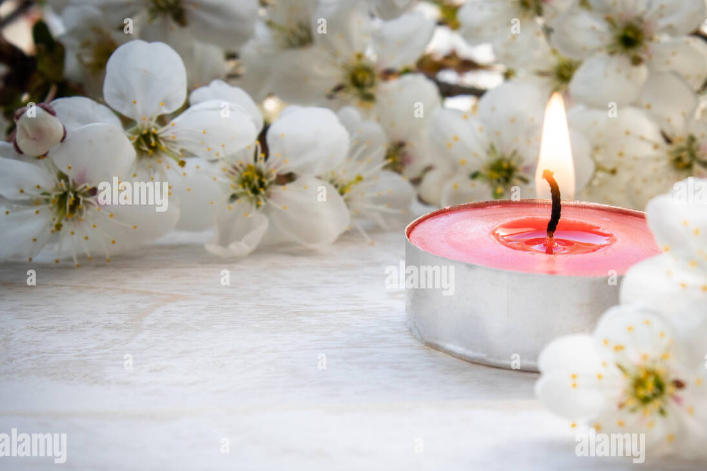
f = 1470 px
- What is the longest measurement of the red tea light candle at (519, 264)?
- roughly 37 mm
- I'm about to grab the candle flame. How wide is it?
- roughly 5 mm
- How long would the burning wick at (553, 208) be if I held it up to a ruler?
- roughly 11 mm
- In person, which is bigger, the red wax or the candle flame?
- the red wax
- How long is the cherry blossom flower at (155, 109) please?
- roughly 33 mm
